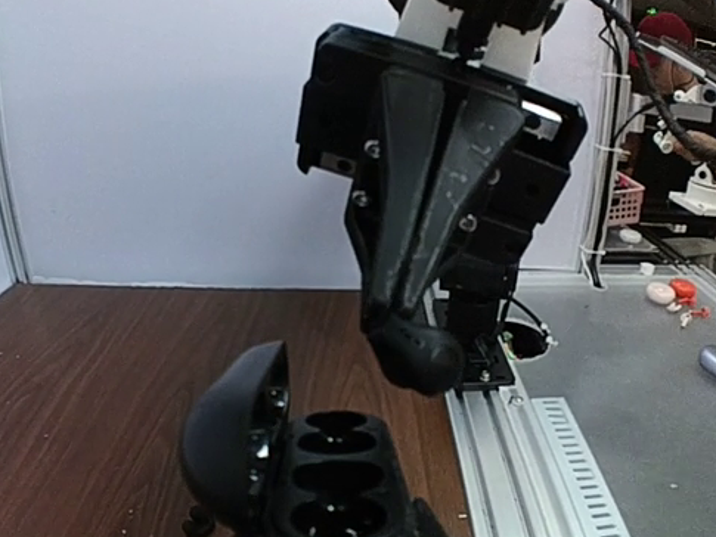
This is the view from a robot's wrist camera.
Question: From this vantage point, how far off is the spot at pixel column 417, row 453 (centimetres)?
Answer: 43.2 centimetres

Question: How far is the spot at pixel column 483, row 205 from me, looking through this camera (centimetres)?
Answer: 16.1 centimetres

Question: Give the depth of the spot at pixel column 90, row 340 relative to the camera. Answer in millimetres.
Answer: 588 millimetres

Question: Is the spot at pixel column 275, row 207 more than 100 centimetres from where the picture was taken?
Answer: no

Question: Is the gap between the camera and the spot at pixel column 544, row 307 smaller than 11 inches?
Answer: no

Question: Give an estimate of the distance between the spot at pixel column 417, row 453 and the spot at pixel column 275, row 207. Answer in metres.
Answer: 0.449 metres

